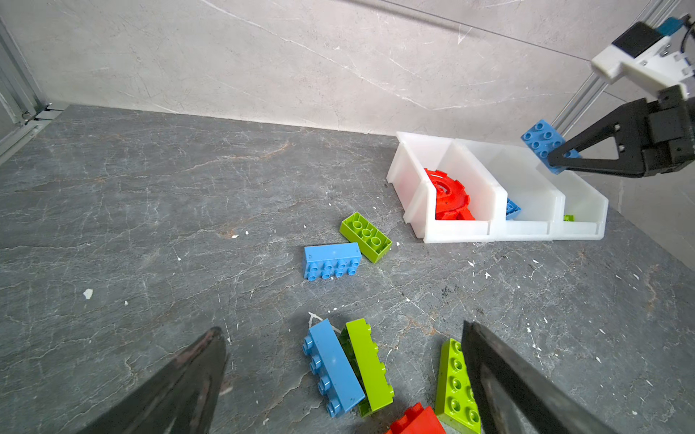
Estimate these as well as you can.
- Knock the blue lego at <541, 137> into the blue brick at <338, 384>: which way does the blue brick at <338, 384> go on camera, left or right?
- left
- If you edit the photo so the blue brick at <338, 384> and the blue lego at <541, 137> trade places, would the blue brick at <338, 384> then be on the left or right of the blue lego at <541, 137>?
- right
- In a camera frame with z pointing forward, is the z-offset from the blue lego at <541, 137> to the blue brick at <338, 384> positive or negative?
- negative
